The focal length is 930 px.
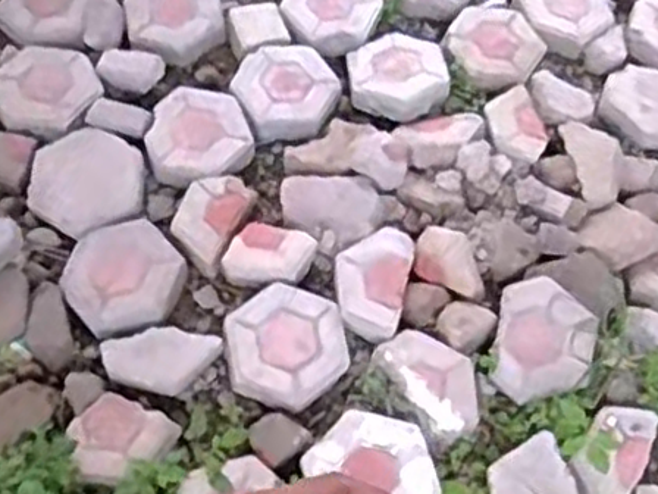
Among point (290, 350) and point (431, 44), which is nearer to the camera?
point (290, 350)

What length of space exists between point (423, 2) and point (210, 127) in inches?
23.02

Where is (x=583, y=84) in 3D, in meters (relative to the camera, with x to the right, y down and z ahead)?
(0.547, -0.348, 2.003)

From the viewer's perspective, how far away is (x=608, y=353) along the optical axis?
1570 mm

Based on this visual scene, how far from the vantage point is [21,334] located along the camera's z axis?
1.574 metres

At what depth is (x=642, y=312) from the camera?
63.04 inches

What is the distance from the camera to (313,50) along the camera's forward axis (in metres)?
1.923

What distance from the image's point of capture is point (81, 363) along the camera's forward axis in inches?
61.53

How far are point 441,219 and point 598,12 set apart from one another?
69.5 centimetres

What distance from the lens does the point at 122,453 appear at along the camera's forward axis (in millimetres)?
1477

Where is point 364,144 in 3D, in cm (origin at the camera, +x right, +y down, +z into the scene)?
(6.7, -19.1, 173.8)

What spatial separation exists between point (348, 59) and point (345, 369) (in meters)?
0.676

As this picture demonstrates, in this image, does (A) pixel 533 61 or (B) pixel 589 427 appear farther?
(A) pixel 533 61

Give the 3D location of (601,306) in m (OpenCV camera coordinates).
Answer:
(0.464, 0.101, 1.592)

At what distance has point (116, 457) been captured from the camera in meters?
1.473

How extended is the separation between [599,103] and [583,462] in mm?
805

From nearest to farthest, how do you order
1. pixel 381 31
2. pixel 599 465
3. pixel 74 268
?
1. pixel 599 465
2. pixel 74 268
3. pixel 381 31

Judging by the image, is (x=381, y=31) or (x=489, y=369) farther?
(x=381, y=31)

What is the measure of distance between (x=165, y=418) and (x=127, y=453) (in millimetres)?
86

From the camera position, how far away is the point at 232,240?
64.69 inches

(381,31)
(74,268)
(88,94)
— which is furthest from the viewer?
(381,31)

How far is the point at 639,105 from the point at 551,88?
0.653 ft

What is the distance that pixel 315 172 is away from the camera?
69.47 inches
